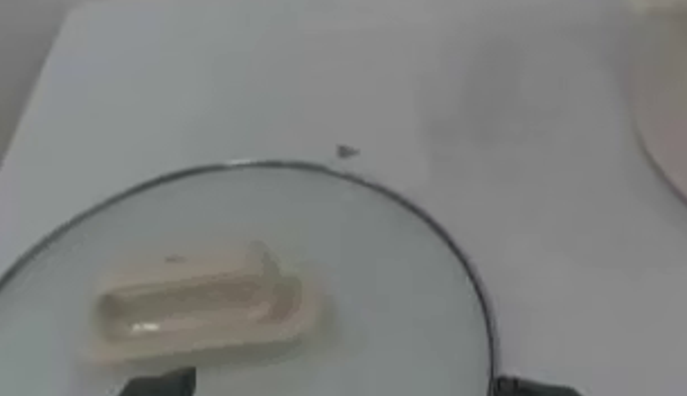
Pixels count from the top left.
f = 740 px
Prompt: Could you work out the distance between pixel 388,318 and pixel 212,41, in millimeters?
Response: Around 322 mm, point to point.

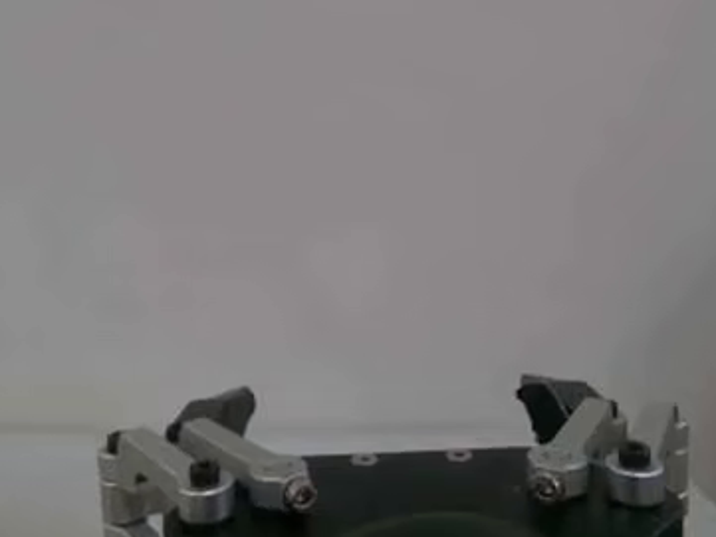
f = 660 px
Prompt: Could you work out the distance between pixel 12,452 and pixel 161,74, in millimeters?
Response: Around 357 mm, point to point.

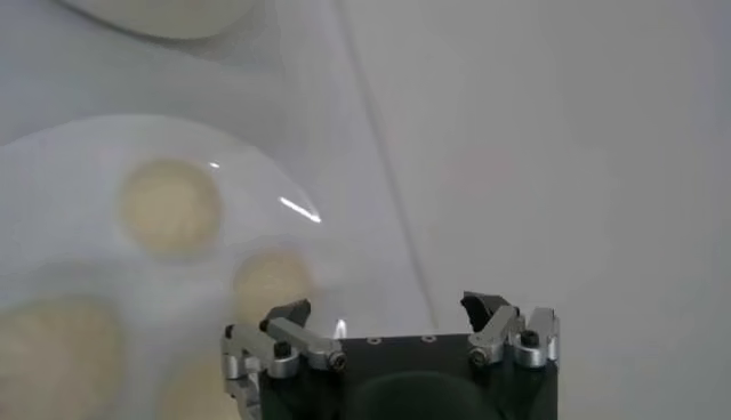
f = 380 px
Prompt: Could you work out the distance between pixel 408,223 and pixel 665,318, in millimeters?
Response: Around 332 mm, point to point.

